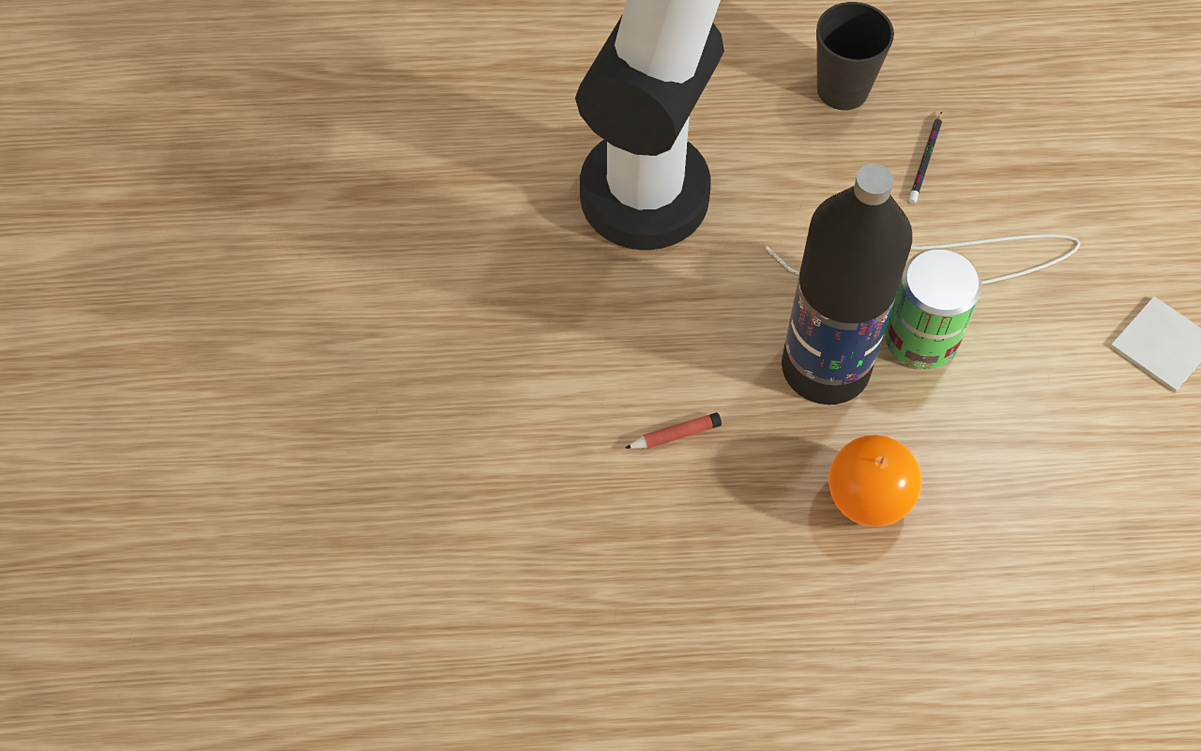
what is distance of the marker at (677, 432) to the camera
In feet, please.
5.0
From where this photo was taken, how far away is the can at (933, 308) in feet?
4.8
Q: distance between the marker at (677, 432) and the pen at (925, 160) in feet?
1.4
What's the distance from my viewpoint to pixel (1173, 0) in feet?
5.9
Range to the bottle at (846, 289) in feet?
4.5
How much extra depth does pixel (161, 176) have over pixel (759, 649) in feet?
0.8
